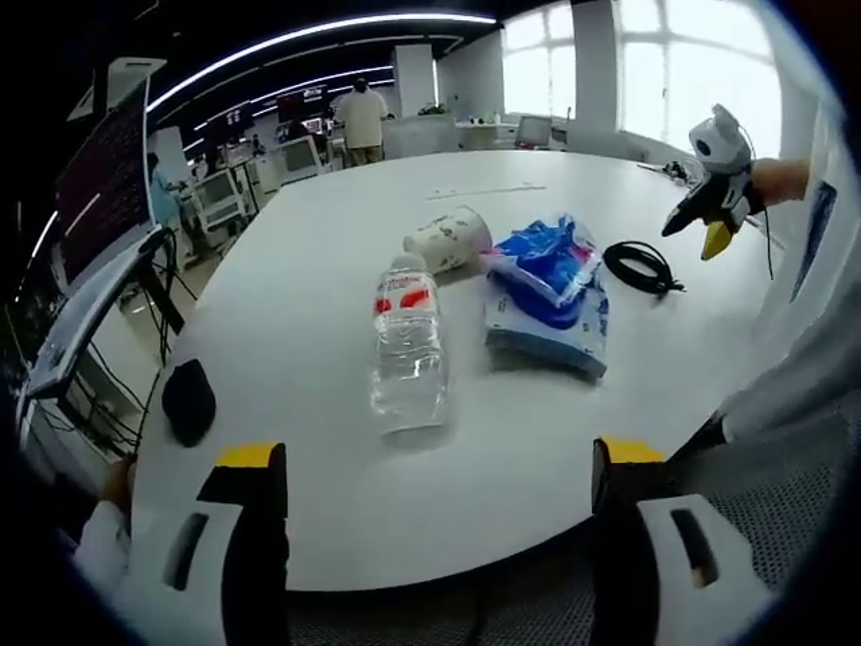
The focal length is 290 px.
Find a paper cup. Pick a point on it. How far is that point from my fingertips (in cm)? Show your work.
Where the fingertips would meet: pixel (434, 429), depth ≈ 12.4 cm
Paper cup: pixel (455, 236), depth ≈ 29.7 cm
Forward = object depth − fingertip depth = 29.7 − 12.4 = 17.3 cm
Right of the fingertips ≈ 1.9 cm
Down from the fingertips ≈ -14.0 cm
Distance = √(forward² + right² + down²) = √(17.3² + 1.9² + (-14.0)²) = 22.3 cm
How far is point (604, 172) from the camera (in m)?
0.80
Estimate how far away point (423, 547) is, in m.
0.13
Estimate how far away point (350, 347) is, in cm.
25.2
